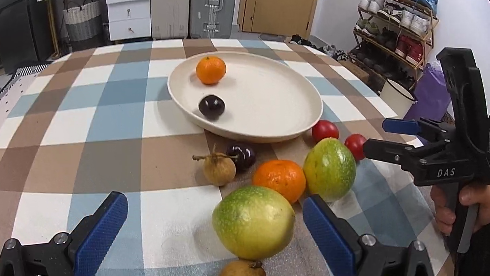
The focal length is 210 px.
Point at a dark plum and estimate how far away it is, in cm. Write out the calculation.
Pixel: (211, 107)
Edge pixels: (202, 98), (220, 114)
Span in pixels = sqrt((220 - 202)**2 + (114 - 98)**2) = 24 px
Actual span ~ 2.9 cm
Distance = focal length * actual span / span in pixels = 210 * 2.9 / 24 = 25.4 cm
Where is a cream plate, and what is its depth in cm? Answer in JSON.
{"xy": [275, 103], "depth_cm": 30.7}
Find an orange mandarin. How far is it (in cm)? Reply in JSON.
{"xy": [210, 70], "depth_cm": 29.7}
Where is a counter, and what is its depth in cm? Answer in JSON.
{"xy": [49, 130], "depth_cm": 22.3}
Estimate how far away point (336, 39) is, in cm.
201.0
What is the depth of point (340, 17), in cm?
184.8
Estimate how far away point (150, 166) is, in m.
0.210
